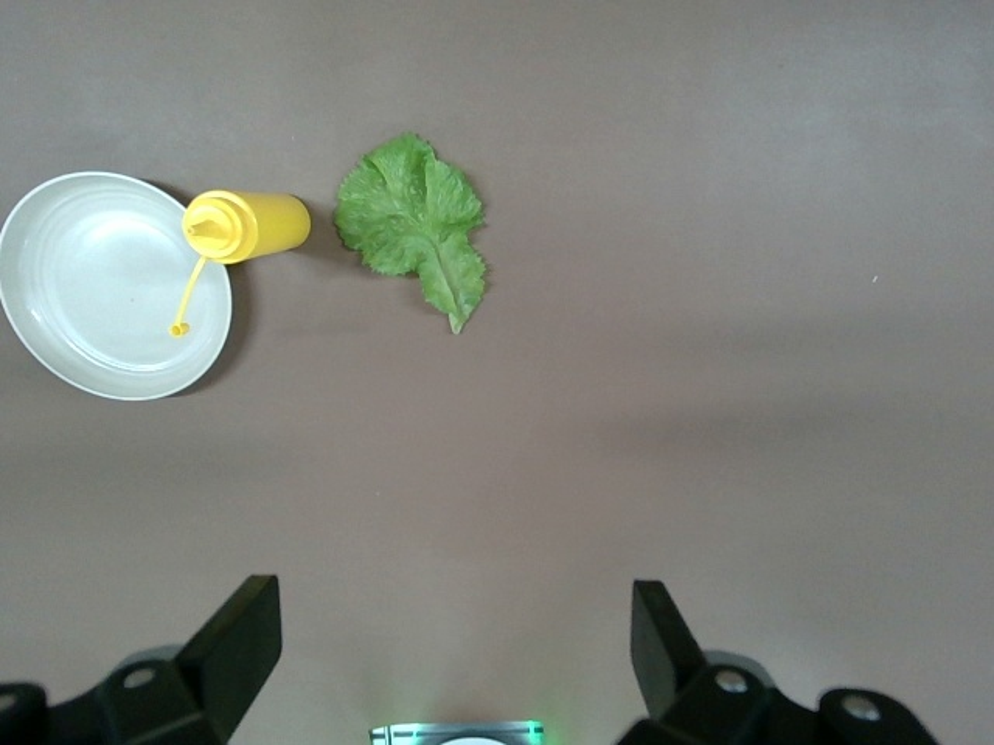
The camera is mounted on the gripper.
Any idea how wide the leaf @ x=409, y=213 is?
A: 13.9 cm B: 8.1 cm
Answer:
A
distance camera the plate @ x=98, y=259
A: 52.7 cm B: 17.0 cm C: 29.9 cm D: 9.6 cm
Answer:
A
